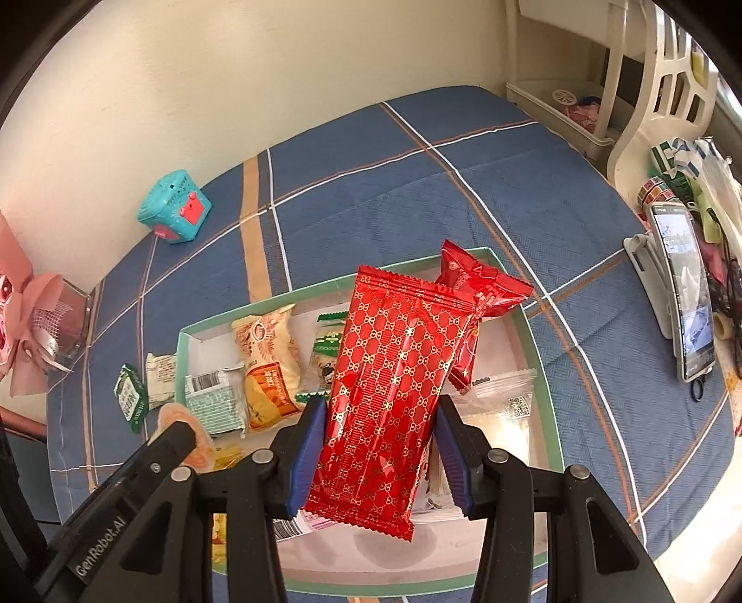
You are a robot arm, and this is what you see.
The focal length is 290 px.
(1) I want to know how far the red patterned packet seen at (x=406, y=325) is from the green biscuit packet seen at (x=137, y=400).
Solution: About 30.8 cm.
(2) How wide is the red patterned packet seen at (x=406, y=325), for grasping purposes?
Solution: About 4.3 cm.
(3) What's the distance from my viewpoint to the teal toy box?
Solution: About 27.6 cm.
